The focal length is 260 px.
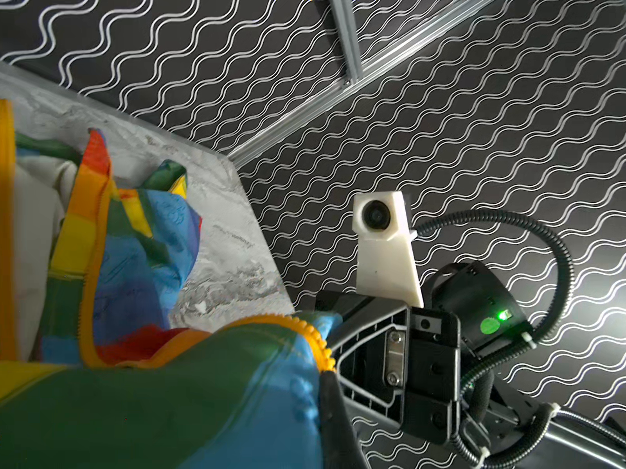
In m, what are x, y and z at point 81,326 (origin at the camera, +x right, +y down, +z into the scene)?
(-0.193, 0.072, 0.228)

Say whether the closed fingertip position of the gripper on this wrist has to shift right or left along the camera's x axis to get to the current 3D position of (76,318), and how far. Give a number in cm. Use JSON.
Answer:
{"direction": "left", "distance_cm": 20.0}

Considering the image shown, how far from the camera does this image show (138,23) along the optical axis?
328mm

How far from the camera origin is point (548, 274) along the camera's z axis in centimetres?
50.1

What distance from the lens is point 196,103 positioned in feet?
1.541

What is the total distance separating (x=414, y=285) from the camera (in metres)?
0.182

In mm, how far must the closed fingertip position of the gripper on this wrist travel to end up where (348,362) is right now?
73

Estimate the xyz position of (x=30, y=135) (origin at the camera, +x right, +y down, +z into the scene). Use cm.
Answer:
(-29.9, -9.9, 28.0)

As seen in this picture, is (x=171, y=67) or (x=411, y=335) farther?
(x=171, y=67)

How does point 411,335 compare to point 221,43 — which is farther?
point 221,43

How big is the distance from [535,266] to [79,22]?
804 mm

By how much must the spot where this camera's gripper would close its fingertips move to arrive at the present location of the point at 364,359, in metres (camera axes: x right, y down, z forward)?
(0.030, 0.027, 0.071)

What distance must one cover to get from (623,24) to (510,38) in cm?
19.0

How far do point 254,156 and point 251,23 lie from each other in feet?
0.998

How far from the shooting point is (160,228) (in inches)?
12.67

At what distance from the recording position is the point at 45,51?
1.029ft

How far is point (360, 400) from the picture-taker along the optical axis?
5.66 inches

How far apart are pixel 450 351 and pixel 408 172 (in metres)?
0.475

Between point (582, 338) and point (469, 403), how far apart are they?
0.446 metres

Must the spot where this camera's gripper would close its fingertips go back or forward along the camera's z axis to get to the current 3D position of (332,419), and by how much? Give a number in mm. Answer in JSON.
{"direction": "back", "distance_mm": 26}

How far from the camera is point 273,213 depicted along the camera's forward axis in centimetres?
66.4

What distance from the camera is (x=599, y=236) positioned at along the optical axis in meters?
0.473

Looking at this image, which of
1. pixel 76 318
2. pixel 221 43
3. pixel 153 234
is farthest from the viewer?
pixel 221 43

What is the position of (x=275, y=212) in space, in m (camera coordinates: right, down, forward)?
(-0.095, -0.055, 0.664)

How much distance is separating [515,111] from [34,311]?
75.2cm

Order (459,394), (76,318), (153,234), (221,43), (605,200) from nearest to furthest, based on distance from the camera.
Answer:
(459,394) → (76,318) → (153,234) → (221,43) → (605,200)

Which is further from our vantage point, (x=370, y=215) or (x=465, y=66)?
(x=465, y=66)
